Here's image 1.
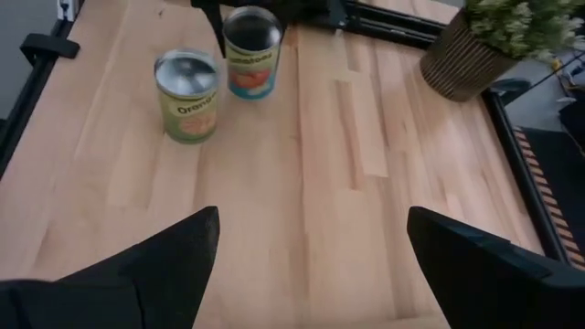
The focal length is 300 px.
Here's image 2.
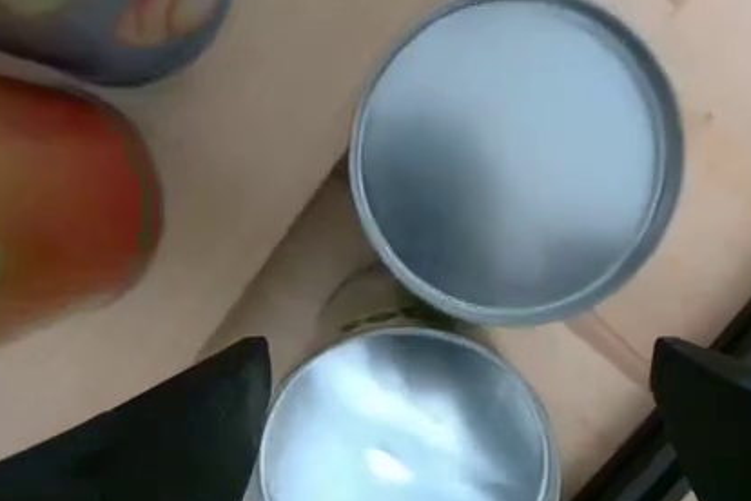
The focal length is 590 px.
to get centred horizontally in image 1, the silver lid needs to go right.
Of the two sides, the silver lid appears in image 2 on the right.
